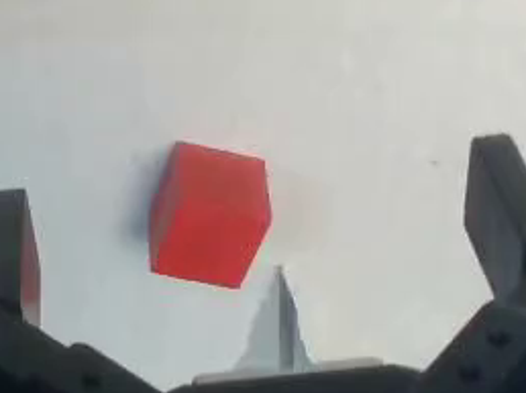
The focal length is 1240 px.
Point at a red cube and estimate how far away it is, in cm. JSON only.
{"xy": [208, 222], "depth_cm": 60.8}
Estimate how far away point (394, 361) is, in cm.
74.8
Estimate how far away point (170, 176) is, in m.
0.631
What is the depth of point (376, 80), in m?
0.609
